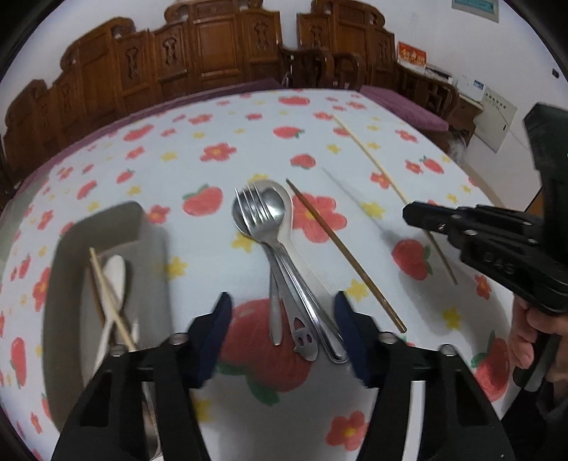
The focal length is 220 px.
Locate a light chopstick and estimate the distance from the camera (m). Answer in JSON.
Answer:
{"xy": [376, 163], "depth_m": 0.293}

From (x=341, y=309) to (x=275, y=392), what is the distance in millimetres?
88

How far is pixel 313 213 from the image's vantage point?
0.231 m

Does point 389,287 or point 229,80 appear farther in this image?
point 229,80

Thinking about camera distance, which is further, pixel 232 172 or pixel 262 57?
pixel 262 57

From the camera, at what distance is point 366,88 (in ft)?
3.180

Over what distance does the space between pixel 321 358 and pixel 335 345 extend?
1.5 cm

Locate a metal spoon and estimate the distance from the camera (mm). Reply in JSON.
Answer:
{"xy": [277, 209], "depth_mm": 201}

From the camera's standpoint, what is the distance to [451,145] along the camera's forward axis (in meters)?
1.134

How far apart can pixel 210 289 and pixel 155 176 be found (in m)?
0.210

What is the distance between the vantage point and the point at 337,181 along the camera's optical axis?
0.266m

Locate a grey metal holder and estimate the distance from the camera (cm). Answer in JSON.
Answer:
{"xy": [107, 227], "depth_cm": 16.9}

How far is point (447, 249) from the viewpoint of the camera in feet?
0.675

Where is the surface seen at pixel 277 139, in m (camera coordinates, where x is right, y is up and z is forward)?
(-0.009, 0.164, 0.326)

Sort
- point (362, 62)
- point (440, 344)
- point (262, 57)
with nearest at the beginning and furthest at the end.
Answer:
point (440, 344)
point (362, 62)
point (262, 57)

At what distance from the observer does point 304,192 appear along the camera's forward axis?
0.250 metres

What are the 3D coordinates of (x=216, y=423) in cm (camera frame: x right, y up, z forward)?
(-4.9, -13.3, 11.2)

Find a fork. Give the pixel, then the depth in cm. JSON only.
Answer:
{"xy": [265, 227], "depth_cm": 19.6}

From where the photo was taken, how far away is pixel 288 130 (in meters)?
0.346

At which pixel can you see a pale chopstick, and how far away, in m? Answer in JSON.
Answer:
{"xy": [110, 299], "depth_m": 0.146}

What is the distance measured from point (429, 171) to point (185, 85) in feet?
3.814

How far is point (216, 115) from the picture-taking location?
39.9cm

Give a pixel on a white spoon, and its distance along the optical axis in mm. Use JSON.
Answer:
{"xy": [289, 227], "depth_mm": 201}
